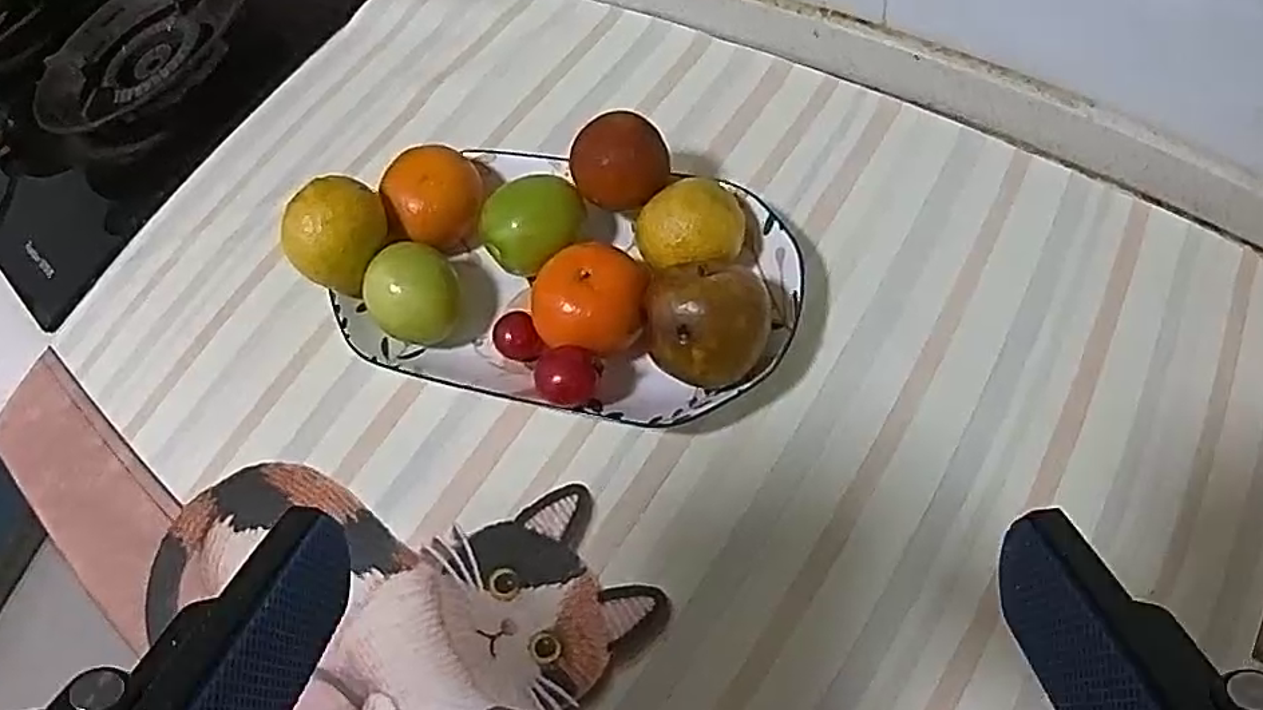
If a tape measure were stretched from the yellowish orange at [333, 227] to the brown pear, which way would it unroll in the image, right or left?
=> right
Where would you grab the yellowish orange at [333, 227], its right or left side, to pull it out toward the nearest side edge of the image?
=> left
